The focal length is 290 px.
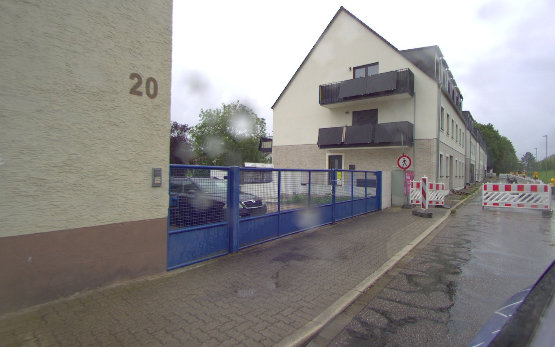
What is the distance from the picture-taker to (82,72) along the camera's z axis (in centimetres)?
320

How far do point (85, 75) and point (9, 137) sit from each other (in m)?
0.97

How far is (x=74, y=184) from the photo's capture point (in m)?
3.15

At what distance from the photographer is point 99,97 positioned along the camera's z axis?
334 centimetres

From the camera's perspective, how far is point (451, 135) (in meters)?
20.6

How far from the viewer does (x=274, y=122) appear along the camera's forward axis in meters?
23.9

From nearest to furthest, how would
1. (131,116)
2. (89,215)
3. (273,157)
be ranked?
(89,215), (131,116), (273,157)

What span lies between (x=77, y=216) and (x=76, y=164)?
548 millimetres

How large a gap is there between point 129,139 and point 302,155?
1889cm

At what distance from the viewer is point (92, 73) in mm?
3272

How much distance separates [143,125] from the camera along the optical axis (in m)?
3.76

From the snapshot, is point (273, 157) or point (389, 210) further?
point (273, 157)

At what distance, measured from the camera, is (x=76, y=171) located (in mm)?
3162

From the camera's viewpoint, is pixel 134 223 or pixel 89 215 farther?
pixel 134 223

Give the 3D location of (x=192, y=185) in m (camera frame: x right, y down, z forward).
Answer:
(-1.26, 0.23, 4.46)

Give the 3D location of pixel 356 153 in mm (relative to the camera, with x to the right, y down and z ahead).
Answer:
(5582, -1101, 19294)

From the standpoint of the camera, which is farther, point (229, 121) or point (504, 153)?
point (504, 153)

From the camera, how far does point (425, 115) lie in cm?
1674

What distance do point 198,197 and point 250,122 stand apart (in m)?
42.1

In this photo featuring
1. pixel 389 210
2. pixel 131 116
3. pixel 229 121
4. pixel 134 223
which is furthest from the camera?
pixel 229 121

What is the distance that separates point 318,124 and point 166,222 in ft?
47.7

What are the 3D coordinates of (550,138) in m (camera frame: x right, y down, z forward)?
(51.17, -5.61, 53.04)

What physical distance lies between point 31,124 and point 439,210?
11585 millimetres
